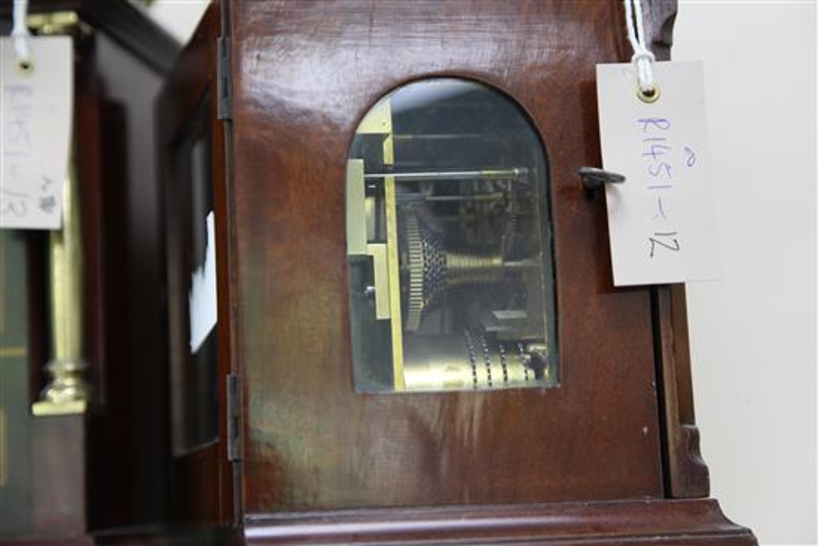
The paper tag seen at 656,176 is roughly 2 in across.
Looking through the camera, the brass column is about 33 in away.
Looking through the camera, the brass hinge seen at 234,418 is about 29 in away.
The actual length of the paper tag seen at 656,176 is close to 4 in.
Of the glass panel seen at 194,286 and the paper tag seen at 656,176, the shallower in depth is the paper tag.
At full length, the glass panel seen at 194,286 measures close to 7 in.
